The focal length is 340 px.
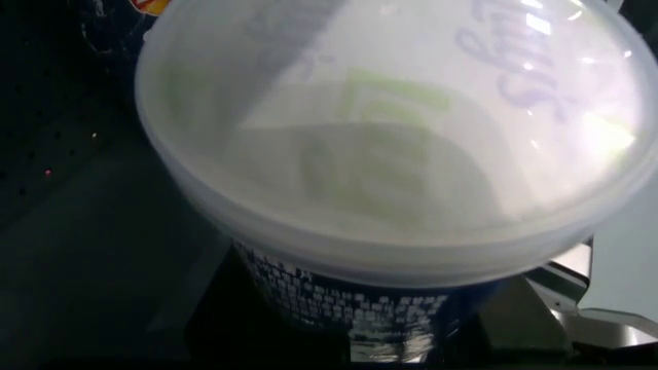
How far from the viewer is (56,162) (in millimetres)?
299

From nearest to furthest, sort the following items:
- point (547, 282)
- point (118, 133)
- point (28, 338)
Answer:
point (28, 338) < point (118, 133) < point (547, 282)

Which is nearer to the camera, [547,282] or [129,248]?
[129,248]

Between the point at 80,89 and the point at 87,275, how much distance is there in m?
0.162

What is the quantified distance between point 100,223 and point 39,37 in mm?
152

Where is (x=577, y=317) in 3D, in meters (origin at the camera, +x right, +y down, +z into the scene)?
(0.337, 0.170, 0.450)

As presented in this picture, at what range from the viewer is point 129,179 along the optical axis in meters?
0.319

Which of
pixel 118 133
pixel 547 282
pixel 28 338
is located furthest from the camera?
pixel 547 282

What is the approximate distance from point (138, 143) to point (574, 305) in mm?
589

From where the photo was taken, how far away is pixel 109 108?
0.327 m

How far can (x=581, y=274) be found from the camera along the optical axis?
0.474 m

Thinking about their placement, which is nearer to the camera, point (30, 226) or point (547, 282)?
point (30, 226)

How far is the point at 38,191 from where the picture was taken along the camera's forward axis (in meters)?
0.293

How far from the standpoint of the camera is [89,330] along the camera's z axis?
0.250 m

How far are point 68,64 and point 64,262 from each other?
16.4 cm

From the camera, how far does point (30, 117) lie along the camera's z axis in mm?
268

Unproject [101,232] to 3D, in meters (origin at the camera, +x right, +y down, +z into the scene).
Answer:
(-0.196, 0.036, 0.291)

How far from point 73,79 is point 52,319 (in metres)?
0.195

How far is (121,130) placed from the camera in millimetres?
345

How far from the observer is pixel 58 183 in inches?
12.03

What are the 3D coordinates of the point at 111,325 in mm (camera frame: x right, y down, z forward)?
(-162, 101, 252)

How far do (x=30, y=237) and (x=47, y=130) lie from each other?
0.092 meters
